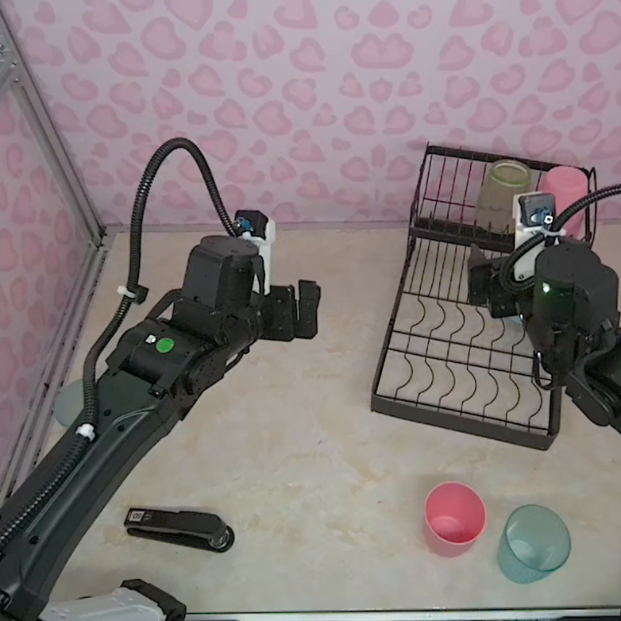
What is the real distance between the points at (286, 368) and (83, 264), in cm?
52.3
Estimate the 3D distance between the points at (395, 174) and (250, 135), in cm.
28.7
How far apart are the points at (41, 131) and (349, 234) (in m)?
0.595
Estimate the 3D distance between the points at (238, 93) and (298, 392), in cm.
52.6
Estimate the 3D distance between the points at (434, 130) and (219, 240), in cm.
60.2
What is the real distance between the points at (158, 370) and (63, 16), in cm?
70.3
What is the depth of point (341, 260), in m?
1.177
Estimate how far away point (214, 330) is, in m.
0.551
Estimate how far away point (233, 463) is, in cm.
91.7
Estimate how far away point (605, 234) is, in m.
1.223
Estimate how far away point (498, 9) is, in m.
0.932
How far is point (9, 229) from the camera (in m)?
0.981
